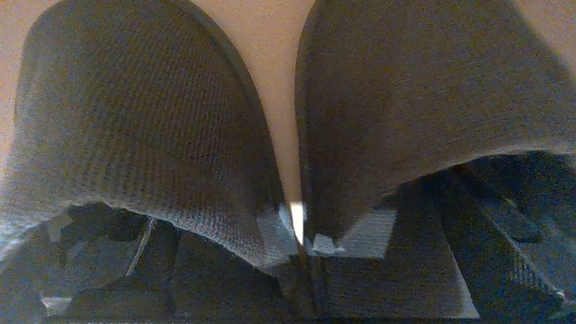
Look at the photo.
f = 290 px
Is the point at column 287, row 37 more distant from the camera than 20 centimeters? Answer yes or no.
no

